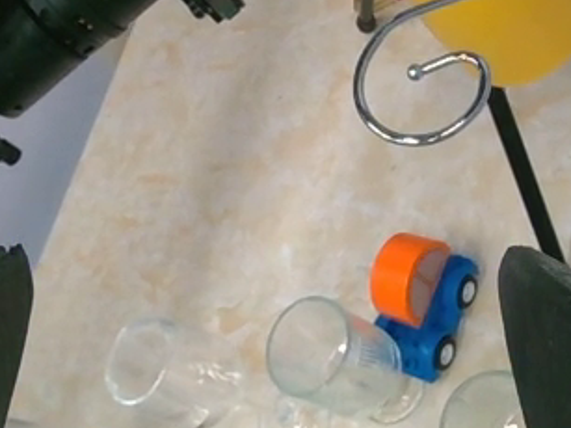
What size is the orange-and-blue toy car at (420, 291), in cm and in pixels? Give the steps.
Physical size ≈ 8.6 cm
Endpoints: (400, 353), (437, 240)
Size in pixels = √((437 − 400)² + (353 − 240)²) = 119 px
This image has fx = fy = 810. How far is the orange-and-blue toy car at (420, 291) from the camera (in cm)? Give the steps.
Depth = focal length × physical size ÷ size in pixels = 810 × 8.6 ÷ 119 = 58.5 cm
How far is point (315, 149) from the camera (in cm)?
76.6
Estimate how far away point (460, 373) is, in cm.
58.1
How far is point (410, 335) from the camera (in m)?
0.58
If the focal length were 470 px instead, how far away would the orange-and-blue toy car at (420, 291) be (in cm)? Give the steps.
Depth = focal length × physical size ÷ size in pixels = 470 × 8.6 ÷ 119 = 34.0 cm
